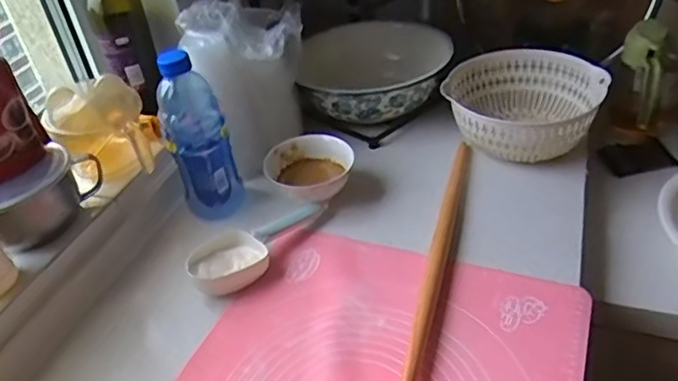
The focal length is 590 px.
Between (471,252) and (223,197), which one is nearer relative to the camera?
(471,252)

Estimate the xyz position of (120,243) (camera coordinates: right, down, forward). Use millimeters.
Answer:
(-295, 71, 793)

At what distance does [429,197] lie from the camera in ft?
2.68

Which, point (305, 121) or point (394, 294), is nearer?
point (394, 294)

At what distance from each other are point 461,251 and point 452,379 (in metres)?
0.20

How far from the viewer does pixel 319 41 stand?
121.2 cm

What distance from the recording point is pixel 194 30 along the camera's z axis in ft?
2.71

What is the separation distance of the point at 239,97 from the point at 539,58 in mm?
485

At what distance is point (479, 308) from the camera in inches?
26.81

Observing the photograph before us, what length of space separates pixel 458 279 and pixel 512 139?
235 mm

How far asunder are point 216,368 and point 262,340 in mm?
58

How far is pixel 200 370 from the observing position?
2.136ft

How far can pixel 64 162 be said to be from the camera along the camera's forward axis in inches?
28.79

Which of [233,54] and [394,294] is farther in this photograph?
[233,54]

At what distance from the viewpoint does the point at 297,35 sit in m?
0.85

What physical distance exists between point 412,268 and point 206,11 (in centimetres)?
45.7

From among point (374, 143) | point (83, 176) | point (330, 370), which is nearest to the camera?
point (330, 370)

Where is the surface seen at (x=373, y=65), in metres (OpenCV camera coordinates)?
(0.069, -0.249, 1.165)

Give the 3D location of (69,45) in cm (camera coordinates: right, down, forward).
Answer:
(-41.9, -22.5, 91.3)

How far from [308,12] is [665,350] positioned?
839 mm

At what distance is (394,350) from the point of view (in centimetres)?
63.9

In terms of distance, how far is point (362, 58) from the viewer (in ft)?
3.84

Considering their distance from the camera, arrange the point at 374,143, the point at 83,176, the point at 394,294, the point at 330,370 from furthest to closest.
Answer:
the point at 374,143 > the point at 83,176 > the point at 394,294 > the point at 330,370
